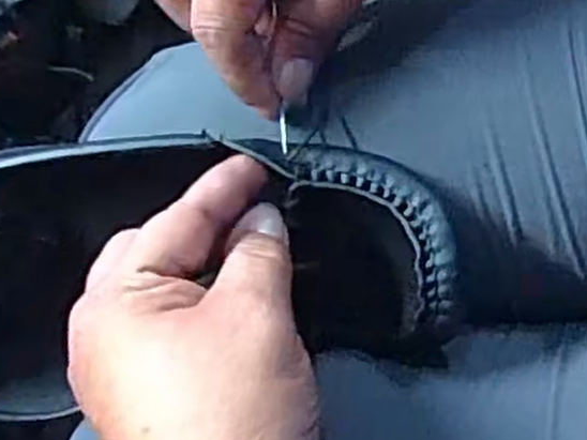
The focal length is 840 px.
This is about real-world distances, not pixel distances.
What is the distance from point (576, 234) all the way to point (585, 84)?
59mm

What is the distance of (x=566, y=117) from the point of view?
311mm

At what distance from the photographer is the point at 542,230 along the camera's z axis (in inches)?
12.47

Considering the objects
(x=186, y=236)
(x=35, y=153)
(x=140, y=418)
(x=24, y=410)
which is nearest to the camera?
(x=140, y=418)

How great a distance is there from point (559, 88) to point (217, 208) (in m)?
0.138

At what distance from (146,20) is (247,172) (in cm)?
57.8

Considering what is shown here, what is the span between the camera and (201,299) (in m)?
0.251

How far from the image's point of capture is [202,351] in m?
0.236

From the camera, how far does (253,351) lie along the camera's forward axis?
236 mm

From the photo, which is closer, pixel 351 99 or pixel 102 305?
pixel 102 305

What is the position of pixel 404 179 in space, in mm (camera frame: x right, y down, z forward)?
(40, -15, 302)

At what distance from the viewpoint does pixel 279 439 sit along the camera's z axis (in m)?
0.228

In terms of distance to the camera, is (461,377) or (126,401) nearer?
(126,401)

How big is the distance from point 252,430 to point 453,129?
14.5 centimetres

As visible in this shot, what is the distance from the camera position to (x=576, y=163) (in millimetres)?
313

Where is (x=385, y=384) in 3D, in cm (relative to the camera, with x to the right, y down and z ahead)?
(3.5, 6.1, 31.9)

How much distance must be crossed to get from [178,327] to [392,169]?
0.103 metres

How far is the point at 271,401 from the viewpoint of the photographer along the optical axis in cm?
23.2

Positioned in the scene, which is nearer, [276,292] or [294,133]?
[276,292]

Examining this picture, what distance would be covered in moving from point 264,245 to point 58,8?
60.3 centimetres

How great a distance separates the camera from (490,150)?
1.033 feet

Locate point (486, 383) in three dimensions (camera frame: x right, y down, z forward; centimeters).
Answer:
(7.2, 6.1, 31.4)

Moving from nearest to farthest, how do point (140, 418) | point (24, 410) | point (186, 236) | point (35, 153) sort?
point (140, 418)
point (186, 236)
point (35, 153)
point (24, 410)
